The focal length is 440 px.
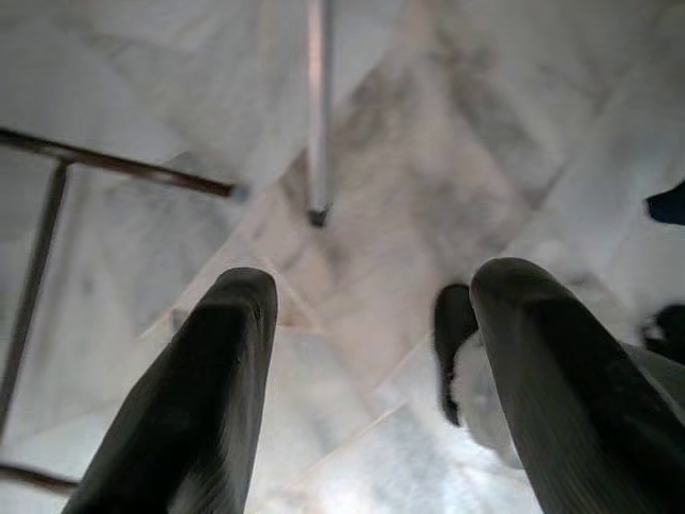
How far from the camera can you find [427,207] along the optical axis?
1.997 feet

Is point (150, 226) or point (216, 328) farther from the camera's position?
point (150, 226)

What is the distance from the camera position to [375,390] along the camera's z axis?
0.62m

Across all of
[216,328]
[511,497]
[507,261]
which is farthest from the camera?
[511,497]

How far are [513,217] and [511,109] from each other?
0.492 feet

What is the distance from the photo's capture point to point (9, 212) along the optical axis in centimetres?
71.4

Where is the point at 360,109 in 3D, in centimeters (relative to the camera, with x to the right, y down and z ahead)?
(1.7, -21.5, 61.8)

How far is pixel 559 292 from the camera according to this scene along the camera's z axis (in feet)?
0.26

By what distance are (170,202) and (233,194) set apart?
0.339 ft

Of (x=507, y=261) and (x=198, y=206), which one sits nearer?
(x=507, y=261)

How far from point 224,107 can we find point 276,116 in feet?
0.28

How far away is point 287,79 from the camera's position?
628 mm

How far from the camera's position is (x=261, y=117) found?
63.4 centimetres

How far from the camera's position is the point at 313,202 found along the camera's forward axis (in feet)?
1.91

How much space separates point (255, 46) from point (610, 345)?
68.5cm

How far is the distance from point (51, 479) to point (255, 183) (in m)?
0.49

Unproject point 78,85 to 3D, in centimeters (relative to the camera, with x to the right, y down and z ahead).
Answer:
(-51.2, -33.2, 81.2)

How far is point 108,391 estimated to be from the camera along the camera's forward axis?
68.1 cm

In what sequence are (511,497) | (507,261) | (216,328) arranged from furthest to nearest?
(511,497) > (507,261) > (216,328)

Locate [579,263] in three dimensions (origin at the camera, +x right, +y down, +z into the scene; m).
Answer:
(0.314, 0.005, 0.585)

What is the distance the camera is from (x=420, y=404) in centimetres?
60.8

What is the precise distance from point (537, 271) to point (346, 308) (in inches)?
21.19

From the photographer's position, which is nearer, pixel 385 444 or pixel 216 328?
pixel 216 328
